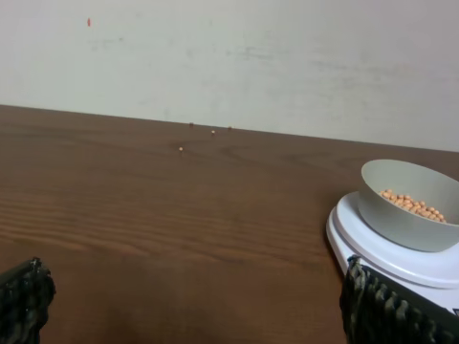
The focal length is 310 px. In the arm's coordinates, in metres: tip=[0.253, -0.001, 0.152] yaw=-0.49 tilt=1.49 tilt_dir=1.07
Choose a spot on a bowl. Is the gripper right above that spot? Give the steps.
Bowl: at (423, 234)
Where the gripper would land: below the image
Gap right in the image ~ 0.220 m
Gap up in the image ~ 0.153 m
Image right, in the arm's axes = (cos(yaw), sin(yaw)) = (cos(-0.49), sin(-0.49)) = (0.882, -0.471)
Image up, in the arm's axes = (-sin(yaw), cos(yaw)) = (0.471, 0.882)
Move = gap right * image right + gap up * image up = 0.220 * (0.882, -0.471) + 0.153 * (0.471, 0.882) = (0.266, 0.031) m
Goal = tip + move = (0.253, -0.001) + (0.266, 0.031) = (0.519, 0.030) m
Length of the move = sqrt(0.266**2 + 0.031**2) = 0.268 m
Lined up (within 0.02 m)? 0.268 >= 0.02, so no
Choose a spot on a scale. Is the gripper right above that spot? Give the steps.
Scale: at (444, 275)
Where the gripper would land: below the image
Gap right in the image ~ 0.242 m
Gap up in the image ~ 0.131 m
Image right, in the arm's axes = (cos(yaw), sin(yaw)) = (cos(-0.49), sin(-0.49)) = (0.882, -0.471)
Image up, in the arm's axes = (-sin(yaw), cos(yaw)) = (0.471, 0.882)
Move = gap right * image right + gap up * image up = 0.242 * (0.882, -0.471) + 0.131 * (0.471, 0.882) = (0.275, 0.002) m
Goal = tip + move = (0.253, -0.001) + (0.275, 0.002) = (0.528, 0.001) m
Length of the move = sqrt(0.275**2 + 0.002**2) = 0.275 m
Lined up (within 0.02 m)? 0.275 >= 0.02, so no
